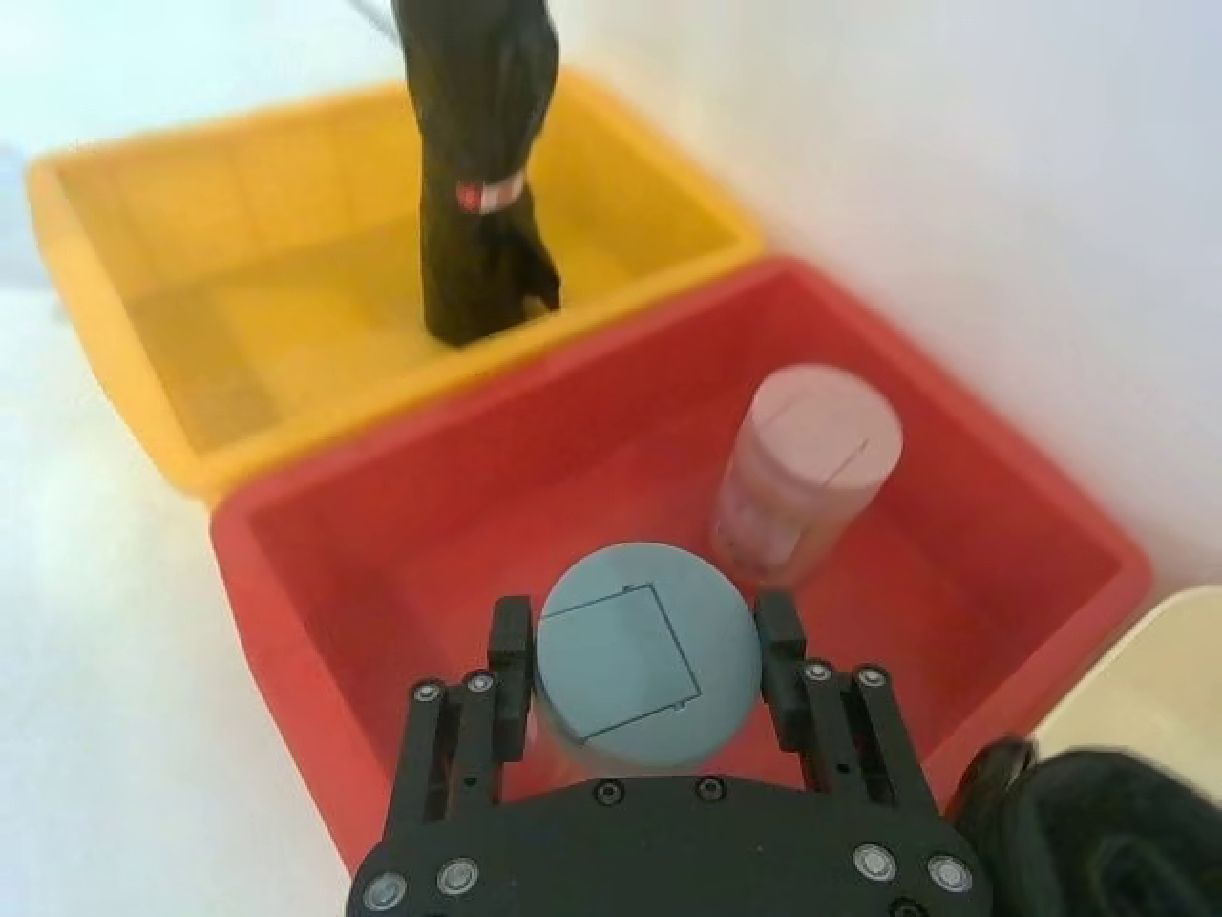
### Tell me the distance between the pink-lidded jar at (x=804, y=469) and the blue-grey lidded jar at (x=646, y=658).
0.092 metres.

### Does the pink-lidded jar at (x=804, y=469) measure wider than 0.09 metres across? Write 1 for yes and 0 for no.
0

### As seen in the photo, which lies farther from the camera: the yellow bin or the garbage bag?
The yellow bin.

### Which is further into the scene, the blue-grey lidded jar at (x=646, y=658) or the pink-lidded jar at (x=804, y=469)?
The pink-lidded jar.

